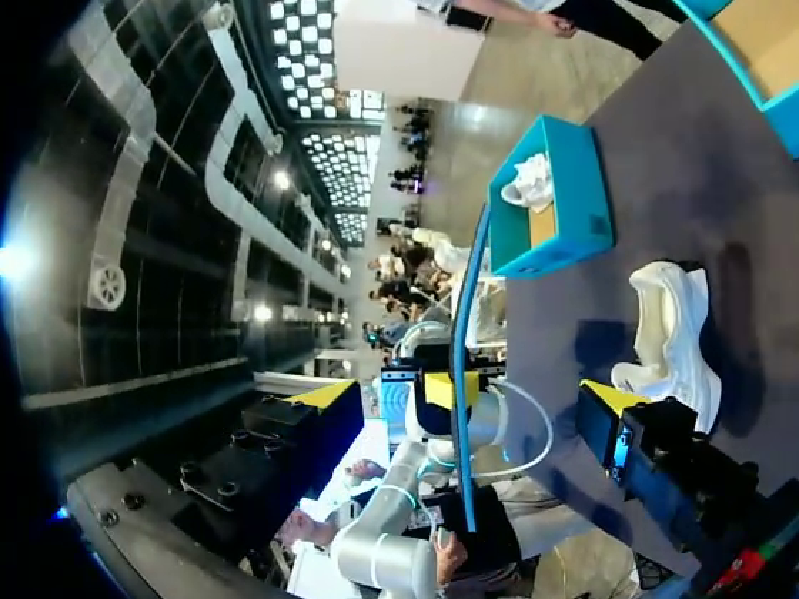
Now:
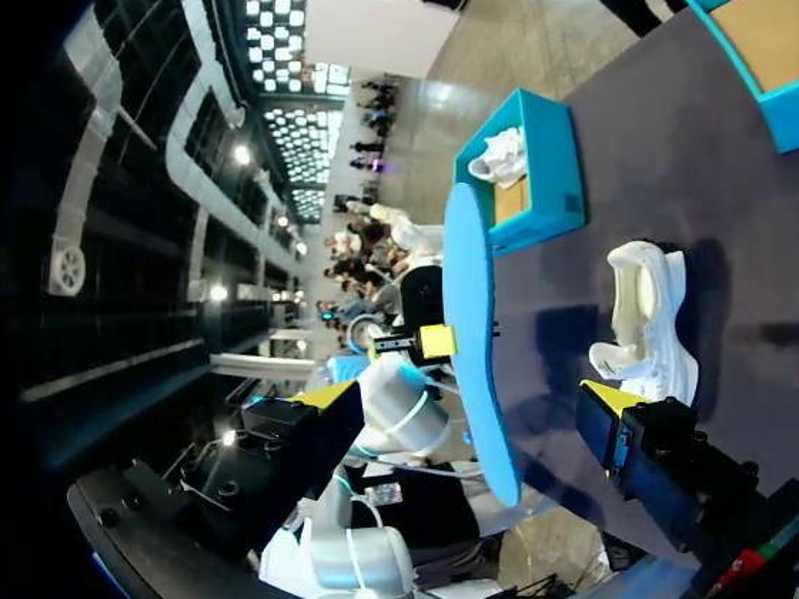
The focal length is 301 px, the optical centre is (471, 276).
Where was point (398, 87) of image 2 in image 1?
[433, 110]
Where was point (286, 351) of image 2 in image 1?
[331, 371]
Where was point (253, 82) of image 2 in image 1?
[288, 109]
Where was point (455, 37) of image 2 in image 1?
[483, 59]
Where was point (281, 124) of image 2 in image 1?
[320, 150]
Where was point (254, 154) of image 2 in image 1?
[294, 179]
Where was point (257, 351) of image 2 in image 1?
[302, 370]
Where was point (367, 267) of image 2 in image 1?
[412, 289]
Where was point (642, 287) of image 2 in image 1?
[666, 307]
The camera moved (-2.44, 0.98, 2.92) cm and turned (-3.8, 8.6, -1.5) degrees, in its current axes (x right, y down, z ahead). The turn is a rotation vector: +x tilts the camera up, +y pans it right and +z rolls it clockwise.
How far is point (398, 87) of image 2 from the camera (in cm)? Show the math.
Same point in image 1: (433, 110)
Lens distortion: too large to triangulate
Estimated depth ≈ 659.8 cm
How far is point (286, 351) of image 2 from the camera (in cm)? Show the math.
Same point in image 1: (331, 371)
Lens distortion: too large to triangulate
Estimated depth ≈ 626.4 cm
